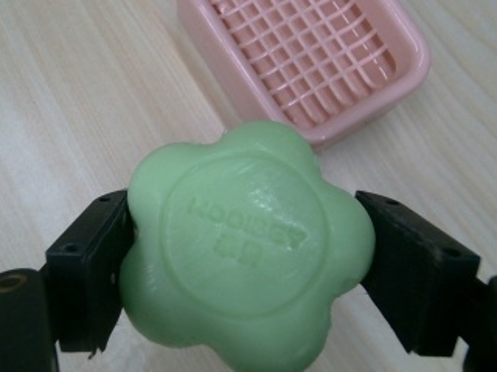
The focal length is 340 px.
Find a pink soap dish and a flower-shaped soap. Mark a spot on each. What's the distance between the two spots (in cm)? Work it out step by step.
Pink soap dish: pixel (316, 61), depth ≈ 17.5 cm
Flower-shaped soap: pixel (253, 247), depth ≈ 7.1 cm
Offset across the image ≈ 9.0 cm
Depth offset = 17.5 - 7.1 = 10.4 cm
Total distance = √(offset across the image² + depth offset²) = √(9.0² + 10.4²) = 13.8 cm
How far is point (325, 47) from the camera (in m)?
0.176
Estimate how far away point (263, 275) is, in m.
0.070
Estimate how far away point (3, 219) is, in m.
0.180
